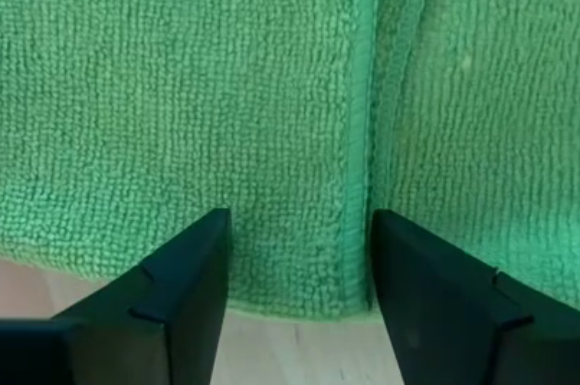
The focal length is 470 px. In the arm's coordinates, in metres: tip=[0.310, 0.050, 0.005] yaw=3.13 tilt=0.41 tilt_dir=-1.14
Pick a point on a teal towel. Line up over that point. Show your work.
Teal towel: at (304, 56)
Where the gripper would land: (305, 230)
Error right in the picture ≈ 0.001 m
Error up in the picture ≈ 0.041 m
Picture right, in the arm's axes = (cos(yaw), sin(yaw)) = (cos(3.13), sin(3.13)) = (-1.000, 0.012)
Picture up, in the arm's axes = (-sin(yaw), cos(yaw)) = (-0.012, -1.000)
Move = error right × picture right + error up × picture up = 0.001 × (-1.000, 0.012) + 0.041 × (-0.012, -1.000) = (-0.001, -0.041) m
Target = tip + move = (0.310, 0.050) + (-0.001, -0.041) = (0.309, 0.009) m
Length of the move = √((-0.001)² + (-0.041)²) = 0.041 m
Lined up before moving (within 0.02 m)? 0.041 ≥ 0.02, so no
